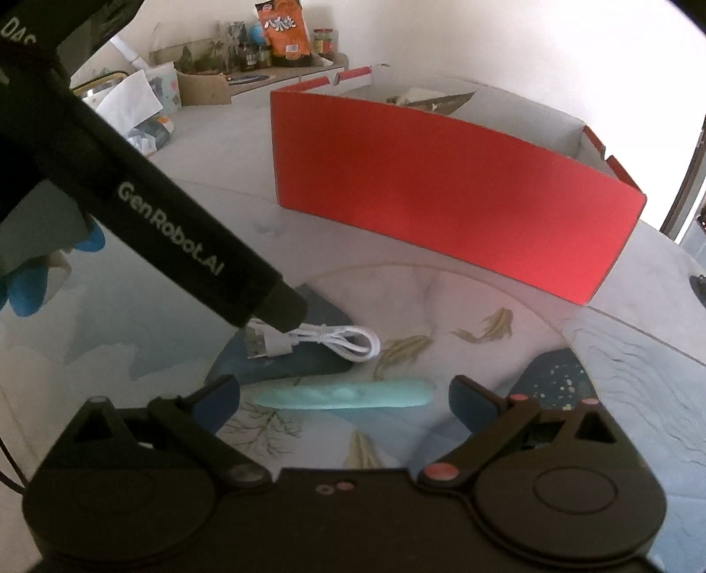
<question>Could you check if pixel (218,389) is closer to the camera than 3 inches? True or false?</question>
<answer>False.</answer>
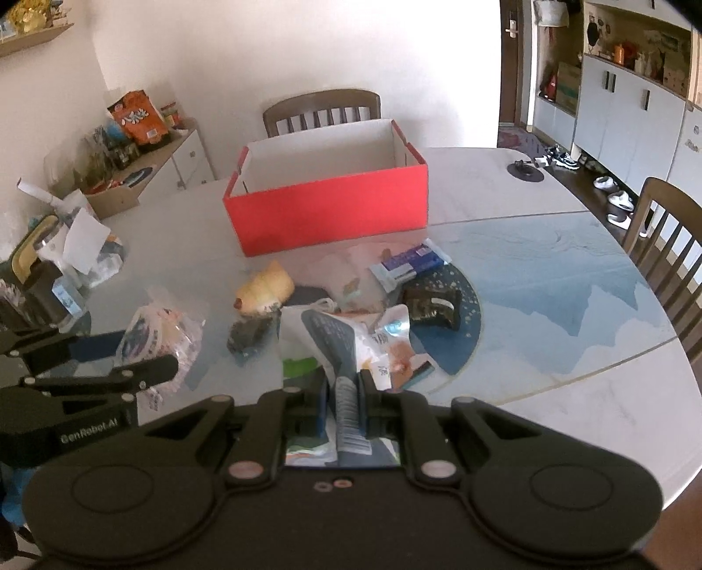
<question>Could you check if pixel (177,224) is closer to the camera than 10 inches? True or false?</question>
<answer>False.</answer>
